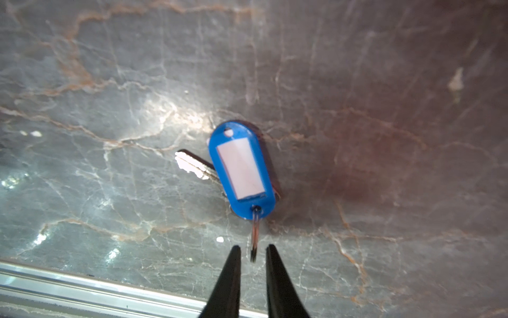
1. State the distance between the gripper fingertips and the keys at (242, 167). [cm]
Approx. 4.8 cm
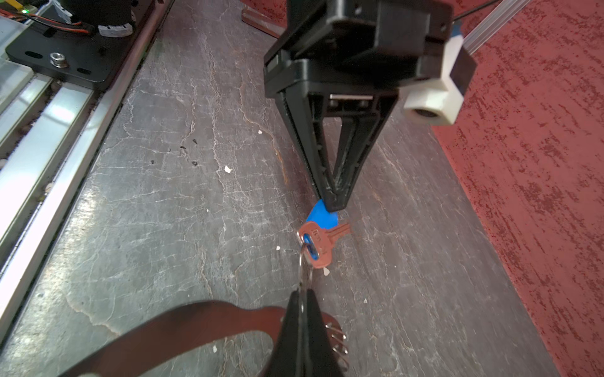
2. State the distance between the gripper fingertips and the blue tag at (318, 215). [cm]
Approx. 6.6 cm
